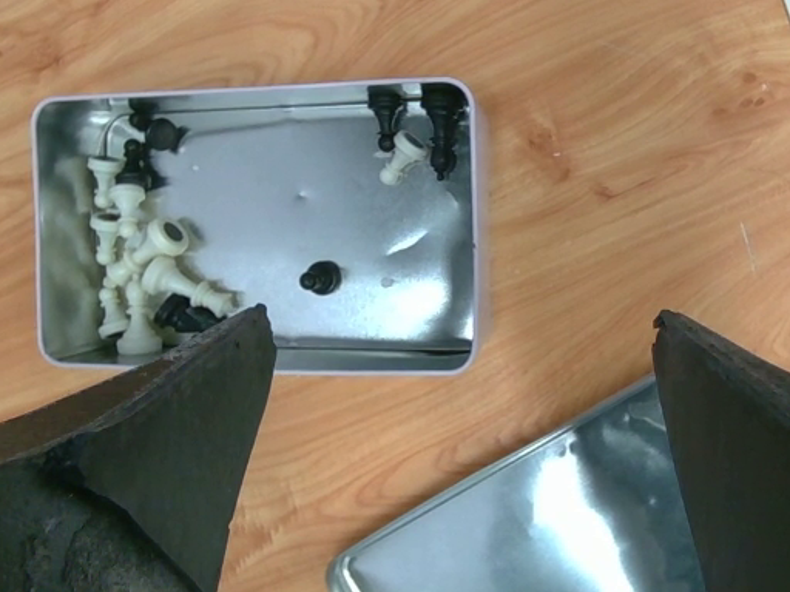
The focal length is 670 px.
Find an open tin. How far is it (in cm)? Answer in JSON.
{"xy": [451, 335], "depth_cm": 30.8}
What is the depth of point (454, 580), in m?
0.310
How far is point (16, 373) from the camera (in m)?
0.341
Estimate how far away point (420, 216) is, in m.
0.307
